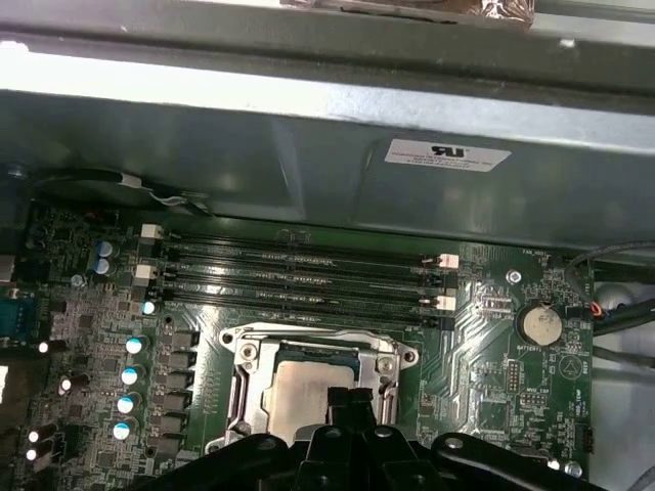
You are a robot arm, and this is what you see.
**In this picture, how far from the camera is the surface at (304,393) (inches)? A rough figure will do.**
Looks like 8 inches.

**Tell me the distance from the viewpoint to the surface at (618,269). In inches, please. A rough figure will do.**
Looks like 9 inches.

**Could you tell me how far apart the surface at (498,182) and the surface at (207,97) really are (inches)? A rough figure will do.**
Somewhere around 4 inches.

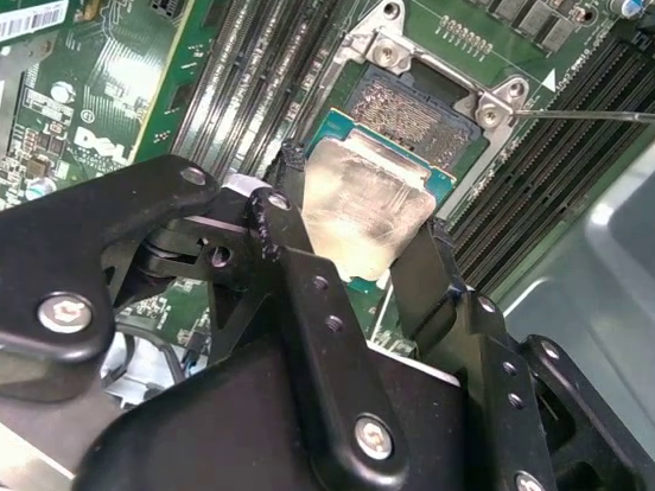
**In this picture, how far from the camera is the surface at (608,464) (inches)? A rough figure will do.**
Looks like 4 inches.

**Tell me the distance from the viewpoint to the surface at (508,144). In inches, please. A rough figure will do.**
Looks like 7 inches.

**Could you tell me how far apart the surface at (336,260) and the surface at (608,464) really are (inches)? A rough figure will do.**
Somewhere around 4 inches.

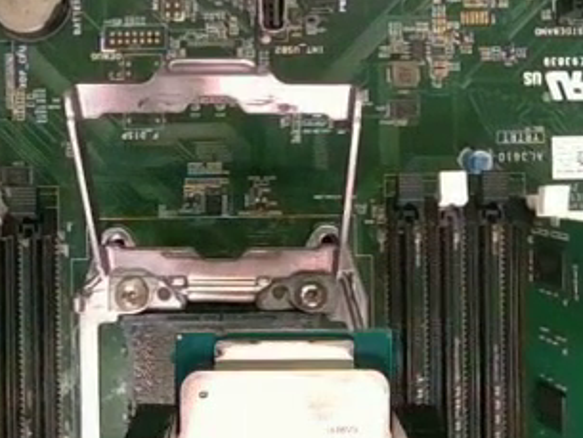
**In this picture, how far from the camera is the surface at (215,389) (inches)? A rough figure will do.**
Looks like 6 inches.

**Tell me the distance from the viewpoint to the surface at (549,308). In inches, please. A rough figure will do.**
Looks like 7 inches.

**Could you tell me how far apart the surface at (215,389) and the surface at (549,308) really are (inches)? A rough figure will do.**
Somewhere around 3 inches.

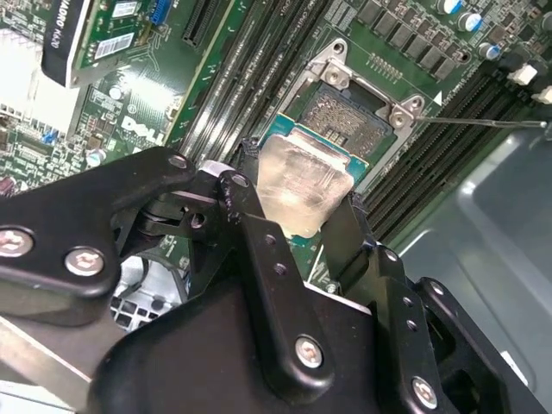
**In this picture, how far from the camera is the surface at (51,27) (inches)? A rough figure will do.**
Looks like 4 inches.

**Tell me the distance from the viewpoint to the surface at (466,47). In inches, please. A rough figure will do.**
Looks like 7 inches.

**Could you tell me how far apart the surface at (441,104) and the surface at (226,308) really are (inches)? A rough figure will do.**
Somewhere around 7 inches.

